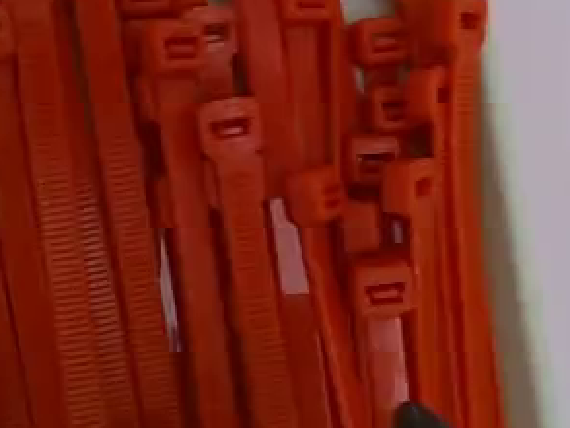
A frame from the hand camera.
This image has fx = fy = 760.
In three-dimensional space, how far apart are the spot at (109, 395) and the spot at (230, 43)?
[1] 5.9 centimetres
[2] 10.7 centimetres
1
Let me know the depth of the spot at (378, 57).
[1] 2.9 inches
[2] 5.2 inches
2
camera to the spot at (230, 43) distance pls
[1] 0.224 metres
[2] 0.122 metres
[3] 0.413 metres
2
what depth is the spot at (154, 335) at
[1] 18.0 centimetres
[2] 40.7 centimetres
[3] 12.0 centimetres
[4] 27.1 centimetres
3
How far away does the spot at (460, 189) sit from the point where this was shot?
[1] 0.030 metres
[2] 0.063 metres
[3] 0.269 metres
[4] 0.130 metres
4
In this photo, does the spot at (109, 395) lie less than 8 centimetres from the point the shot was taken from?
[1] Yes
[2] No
2
